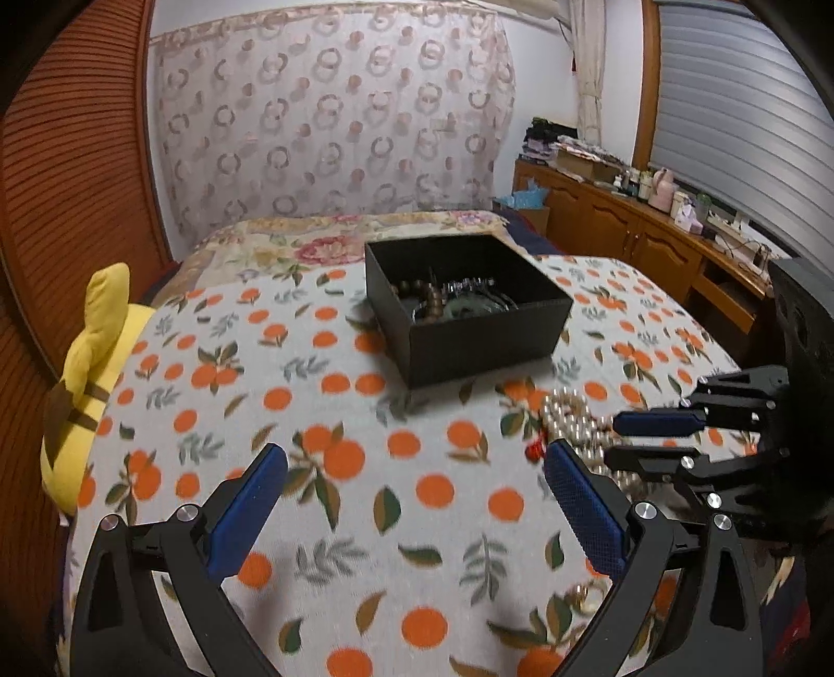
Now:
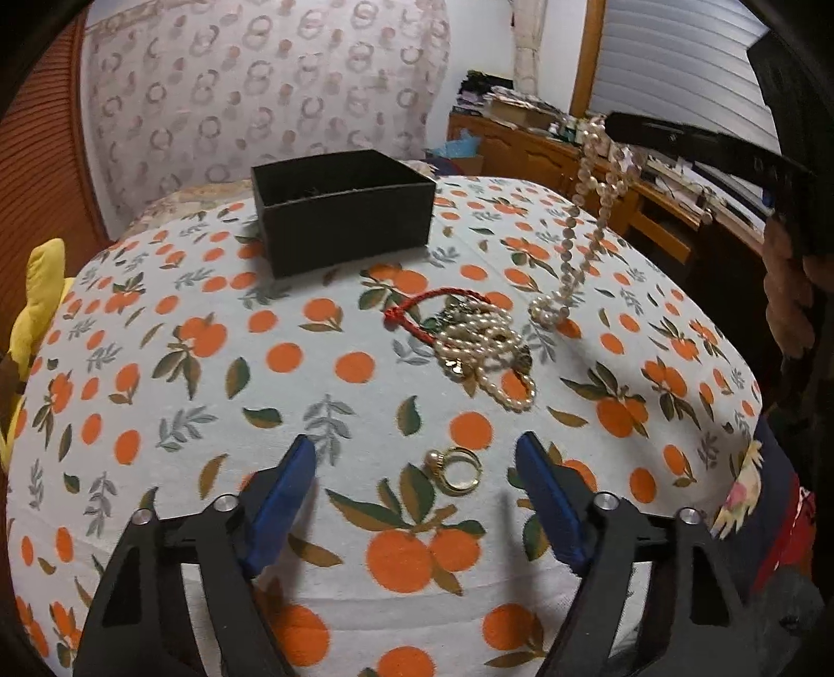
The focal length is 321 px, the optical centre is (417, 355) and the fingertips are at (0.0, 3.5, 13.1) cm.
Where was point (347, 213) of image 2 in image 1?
[488, 330]
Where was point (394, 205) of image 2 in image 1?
[536, 323]
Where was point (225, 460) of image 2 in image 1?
[384, 598]
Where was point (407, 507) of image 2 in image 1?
[551, 629]
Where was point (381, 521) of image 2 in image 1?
[530, 641]
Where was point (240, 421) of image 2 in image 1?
[396, 559]
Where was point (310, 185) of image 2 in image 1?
[425, 267]
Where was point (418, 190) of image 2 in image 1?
[557, 308]
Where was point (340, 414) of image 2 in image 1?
[496, 554]
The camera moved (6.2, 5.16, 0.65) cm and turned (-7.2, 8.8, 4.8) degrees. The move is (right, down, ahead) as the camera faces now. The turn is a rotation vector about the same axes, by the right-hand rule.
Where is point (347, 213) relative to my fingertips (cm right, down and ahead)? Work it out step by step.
In image 1: (488, 330)
Lens distortion: too large to triangulate
Estimated depth ≈ 19.8 cm
Right of the camera ≈ -4.7 cm
Down from the camera ≈ -9.6 cm
From the fingertips = (right, down, depth) - fingertips = (-4.7, -9.6, 19.8) - (0.0, 3.5, 13.1) = (-4.7, -13.1, 6.7) cm
Between the fingers? no
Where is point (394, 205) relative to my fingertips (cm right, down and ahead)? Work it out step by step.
In image 1: (536, 323)
Lens distortion: too large to triangulate
Estimated depth ≈ 21.1 cm
Right of the camera ≈ -1.6 cm
Down from the camera ≈ -10.7 cm
From the fingertips = (right, down, depth) - fingertips = (-1.6, -10.7, 21.1) - (0.0, 3.5, 13.1) = (-1.6, -14.2, 8.0) cm
Between the fingers? no
